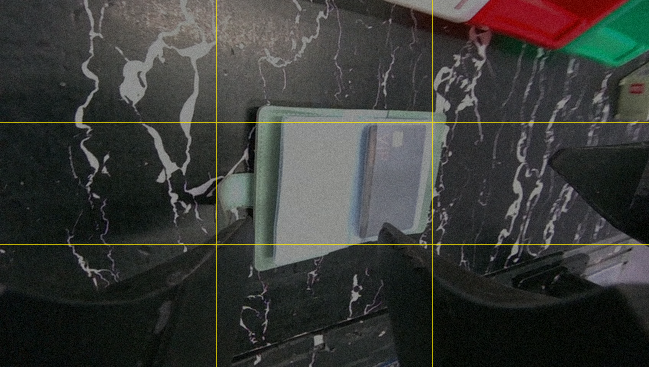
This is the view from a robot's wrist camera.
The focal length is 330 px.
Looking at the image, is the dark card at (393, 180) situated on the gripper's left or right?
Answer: Right, I think.
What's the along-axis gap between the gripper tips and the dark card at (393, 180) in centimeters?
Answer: About 8.1 cm along the axis.
